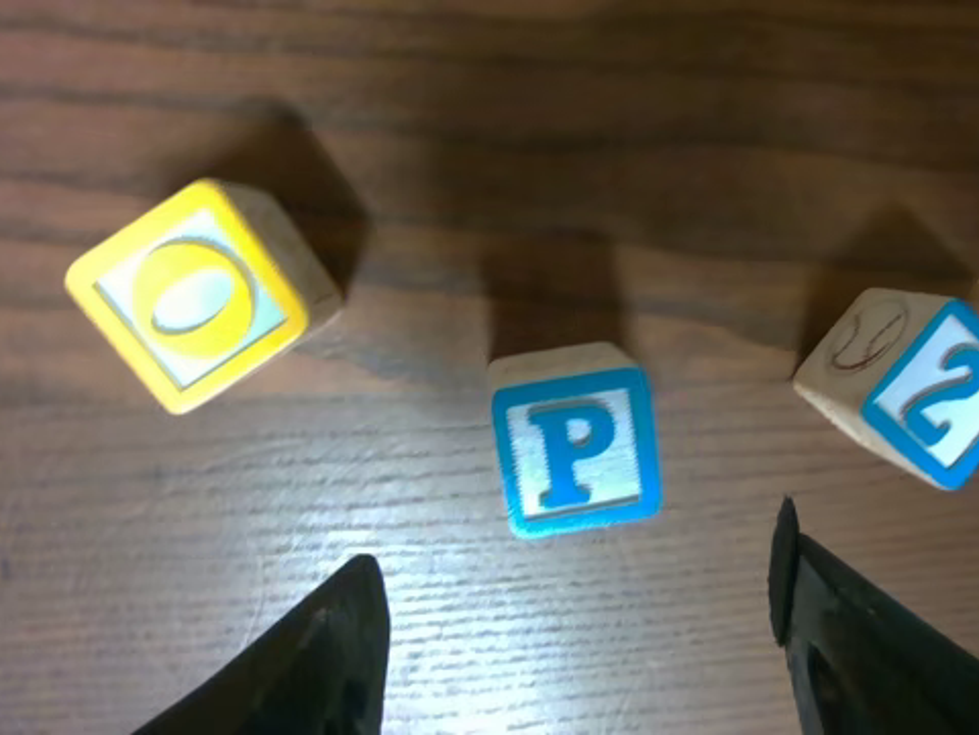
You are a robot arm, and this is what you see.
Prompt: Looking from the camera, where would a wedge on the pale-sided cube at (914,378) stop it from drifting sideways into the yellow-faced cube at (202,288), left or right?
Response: Left

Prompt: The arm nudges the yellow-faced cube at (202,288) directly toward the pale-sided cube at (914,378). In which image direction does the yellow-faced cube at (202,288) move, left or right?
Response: Right

